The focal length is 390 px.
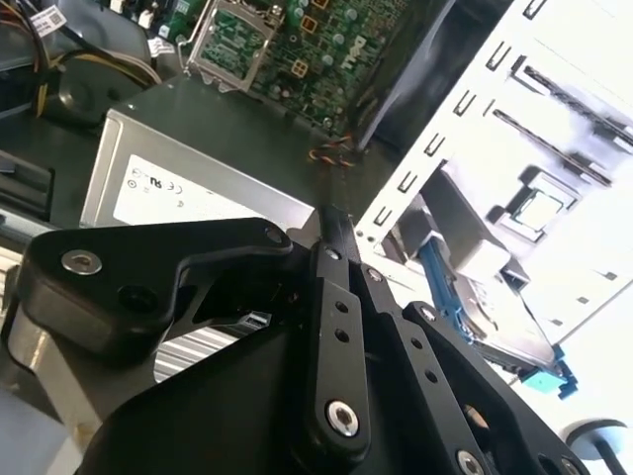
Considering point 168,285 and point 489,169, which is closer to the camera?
point 168,285

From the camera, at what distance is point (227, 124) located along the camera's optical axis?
0.837ft

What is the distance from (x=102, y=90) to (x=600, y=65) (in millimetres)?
422

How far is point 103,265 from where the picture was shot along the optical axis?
0.240 ft

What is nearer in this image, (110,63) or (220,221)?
(220,221)

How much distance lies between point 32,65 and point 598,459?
9.097ft

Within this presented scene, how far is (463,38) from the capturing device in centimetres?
17.6

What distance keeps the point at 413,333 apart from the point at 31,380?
0.080m

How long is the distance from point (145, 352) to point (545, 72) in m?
0.347

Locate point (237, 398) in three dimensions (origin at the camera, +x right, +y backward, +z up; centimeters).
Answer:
(-1.3, -6.6, -2.7)

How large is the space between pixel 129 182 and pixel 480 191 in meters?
0.307

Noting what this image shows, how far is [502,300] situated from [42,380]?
0.347 m

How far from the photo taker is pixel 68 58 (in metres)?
0.302

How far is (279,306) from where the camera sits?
11.1cm

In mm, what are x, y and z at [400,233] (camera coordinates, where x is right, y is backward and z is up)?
(87, -403, 4)

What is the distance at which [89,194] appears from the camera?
8.54 inches

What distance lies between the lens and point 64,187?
0.866 feet

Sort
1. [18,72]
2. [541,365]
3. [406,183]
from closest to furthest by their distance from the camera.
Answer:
[406,183] → [18,72] → [541,365]

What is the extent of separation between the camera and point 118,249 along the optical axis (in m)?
0.079

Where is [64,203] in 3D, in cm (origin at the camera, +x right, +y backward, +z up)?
(-16.0, -24.8, 2.1)

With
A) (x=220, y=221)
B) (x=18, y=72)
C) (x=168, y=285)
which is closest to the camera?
(x=168, y=285)

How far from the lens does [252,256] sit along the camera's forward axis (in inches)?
3.95

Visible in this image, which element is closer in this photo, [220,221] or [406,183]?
[220,221]
